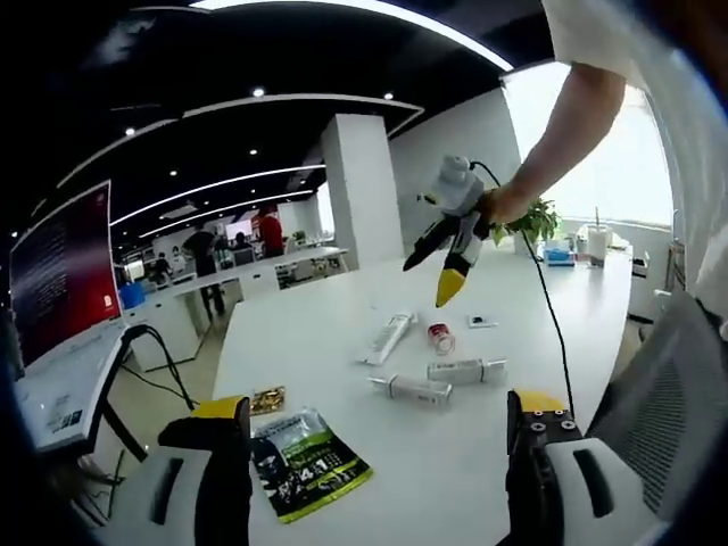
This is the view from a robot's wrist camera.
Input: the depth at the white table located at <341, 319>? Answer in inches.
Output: 25.3 in
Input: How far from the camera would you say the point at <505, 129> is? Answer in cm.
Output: 199.3 cm
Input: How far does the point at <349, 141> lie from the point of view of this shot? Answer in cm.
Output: 254.8 cm
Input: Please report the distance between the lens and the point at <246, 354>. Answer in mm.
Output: 501 mm
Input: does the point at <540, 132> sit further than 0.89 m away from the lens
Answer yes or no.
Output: yes
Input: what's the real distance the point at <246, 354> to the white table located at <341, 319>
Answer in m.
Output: 0.271 m
